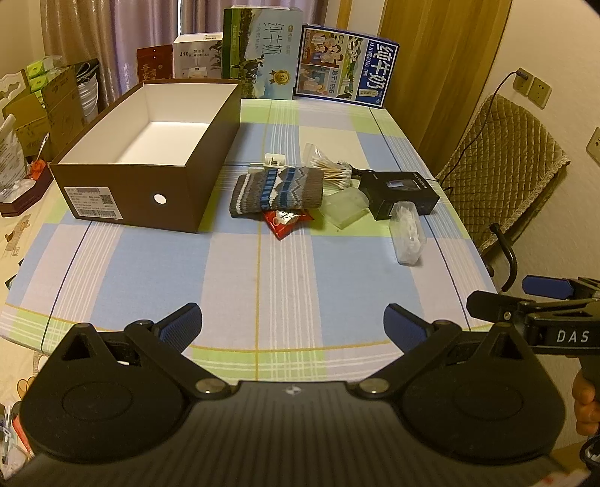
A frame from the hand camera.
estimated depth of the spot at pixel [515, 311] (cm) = 12.5
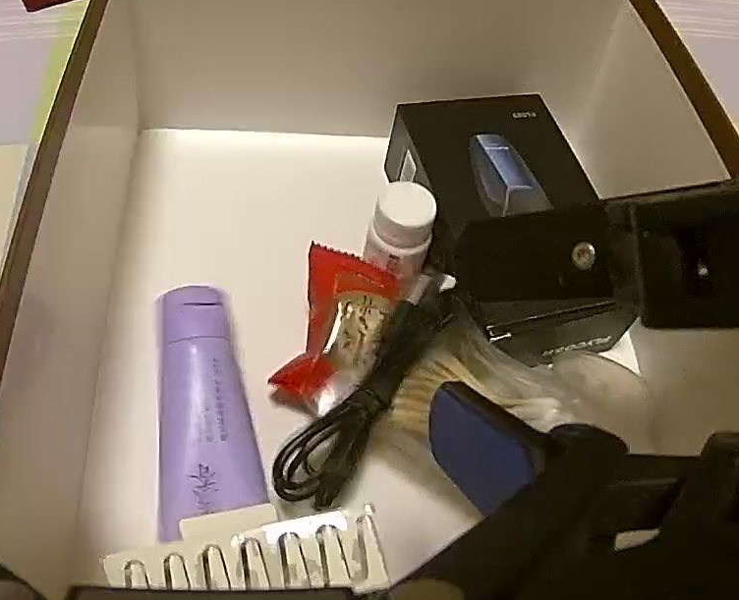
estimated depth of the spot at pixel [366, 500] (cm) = 27.2
